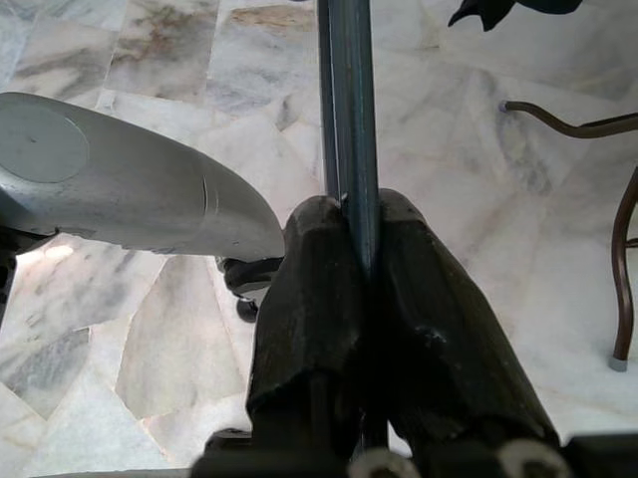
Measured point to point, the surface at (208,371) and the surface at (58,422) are 32.7 centimetres apart.
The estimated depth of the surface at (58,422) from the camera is 82.1 centimetres.
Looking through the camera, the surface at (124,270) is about 93.6 centimetres away.
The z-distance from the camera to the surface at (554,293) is 80.2 centimetres.
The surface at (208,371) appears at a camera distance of 81.1 centimetres.
